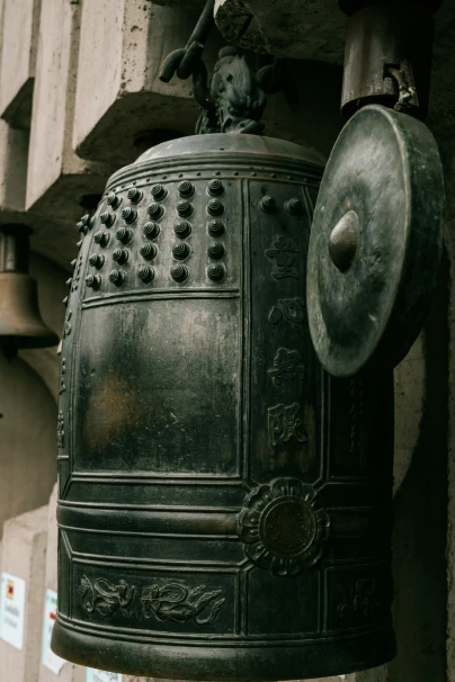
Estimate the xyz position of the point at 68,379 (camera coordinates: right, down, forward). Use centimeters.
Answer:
(-33, 8, 202)

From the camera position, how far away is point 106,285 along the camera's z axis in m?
1.95

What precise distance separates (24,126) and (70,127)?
1618mm

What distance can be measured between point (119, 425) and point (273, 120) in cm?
140

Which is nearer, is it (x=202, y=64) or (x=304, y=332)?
(x=304, y=332)

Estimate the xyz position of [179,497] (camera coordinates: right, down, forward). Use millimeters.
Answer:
(-86, 283, 1774)

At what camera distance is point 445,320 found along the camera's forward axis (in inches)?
116

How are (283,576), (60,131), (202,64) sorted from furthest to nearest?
(60,131) > (202,64) > (283,576)

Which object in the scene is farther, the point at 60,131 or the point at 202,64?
the point at 60,131

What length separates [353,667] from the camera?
1801 millimetres

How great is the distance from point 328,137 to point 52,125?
1.51 m

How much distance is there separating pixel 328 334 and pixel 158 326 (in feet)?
1.10

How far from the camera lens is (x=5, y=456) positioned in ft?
22.5

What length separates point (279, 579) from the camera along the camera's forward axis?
5.77ft

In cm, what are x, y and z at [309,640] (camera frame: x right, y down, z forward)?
(15, 53, 175)

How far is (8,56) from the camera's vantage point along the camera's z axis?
5.34 meters

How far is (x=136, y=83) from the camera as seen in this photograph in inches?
121

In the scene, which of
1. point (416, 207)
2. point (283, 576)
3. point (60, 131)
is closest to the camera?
point (416, 207)

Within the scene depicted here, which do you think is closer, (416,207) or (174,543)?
(416,207)

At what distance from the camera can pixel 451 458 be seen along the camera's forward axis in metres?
2.83

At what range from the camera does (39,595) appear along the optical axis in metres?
5.50

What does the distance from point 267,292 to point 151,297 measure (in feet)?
0.71

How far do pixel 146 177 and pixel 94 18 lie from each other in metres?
1.74
